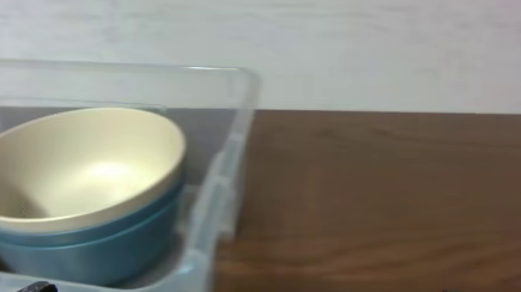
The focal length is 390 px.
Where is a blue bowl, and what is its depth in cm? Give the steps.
Pixel: (103, 261)
Edge pixels: (7, 266), (172, 233)
Size in pixels = sqrt((172 - 7)**2 + (266 - 233)**2) = 168 px
True size ~ 11.5 cm
Distance from the camera = focal length * true size / size in pixels = 390 * 11.5 / 168 = 26.7 cm
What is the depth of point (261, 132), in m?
0.557
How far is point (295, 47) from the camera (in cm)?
55.1
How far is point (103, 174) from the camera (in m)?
0.368
